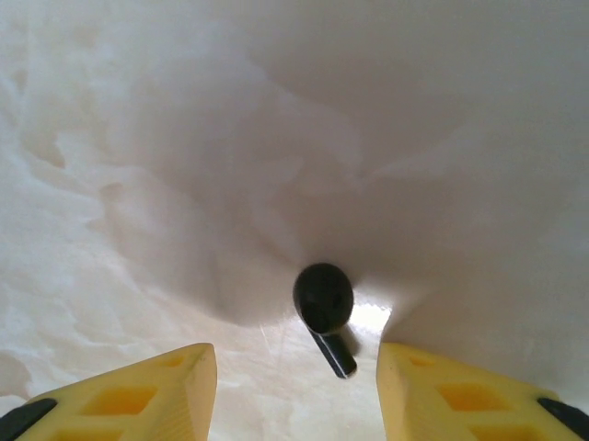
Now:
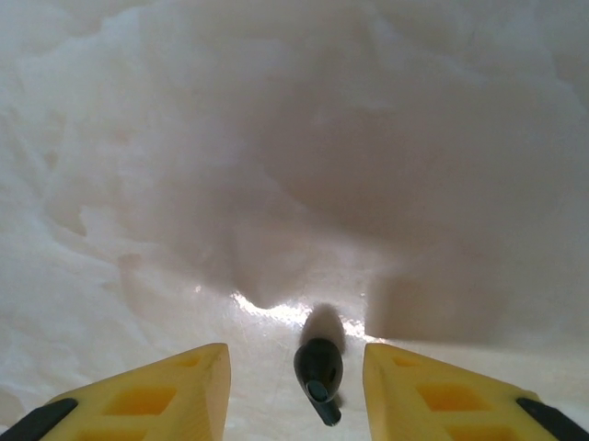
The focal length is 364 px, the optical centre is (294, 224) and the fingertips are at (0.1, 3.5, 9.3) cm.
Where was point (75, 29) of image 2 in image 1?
out of view
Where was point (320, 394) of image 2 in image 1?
[321, 324]
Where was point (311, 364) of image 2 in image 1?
[313, 291]
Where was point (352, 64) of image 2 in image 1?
out of view
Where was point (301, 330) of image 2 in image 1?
[303, 255]
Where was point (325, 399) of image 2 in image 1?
[327, 330]
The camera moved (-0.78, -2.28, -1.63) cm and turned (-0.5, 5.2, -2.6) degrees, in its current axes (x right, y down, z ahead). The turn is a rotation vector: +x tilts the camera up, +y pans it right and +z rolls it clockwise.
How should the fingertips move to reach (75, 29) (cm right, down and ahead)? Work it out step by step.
Same point in image 1: out of view, so can't triangulate
Estimated depth ≈ 8.6 cm
Right of the camera ≈ -5.3 cm
Down from the camera ≈ -4.7 cm
From the fingertips = (right, down, depth) - fingertips = (-5.3, -4.7, 8.6) - (0.1, 3.5, 9.3) = (-5.4, -8.2, -0.7) cm
If I closed now, would that point be between the fingertips? no
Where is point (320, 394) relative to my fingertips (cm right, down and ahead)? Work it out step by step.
Same point in image 1: (321, 324)
Lens distortion: small
With the camera's turn undone = (321, 324) rotated by (0.5, -5.2, 2.6) degrees = (283, 321)
Disparity in y = 321 - 394 = -73 px
Pixels from centre = 321 - 224 = 97 px
Depth = (focal length × move down - pixels from centre × move ahead) / disparity = (364 × (-2.28) - 97 × (-1.63)) / (-73) = (-829.92 - (-158.11)) / (-73) = -671.81 / (-73) = 9.2 cm
Right of the camera = (x - centre x) × depth / focal length = (320 - 294) × 9.2 / 364 = 0.7 cm
Down from the camera = (y - centre y) × depth / focal length = (394 - 224) × 9.2 / 364 = 4.3 cm
From the fingertips = (right, down, depth) - fingertips = (0.7, 4.3, 9.2) - (0.1, 3.5, 9.3) = (0.6, 0.8, -0.1) cm
If I closed now, would that point be between the fingertips? yes
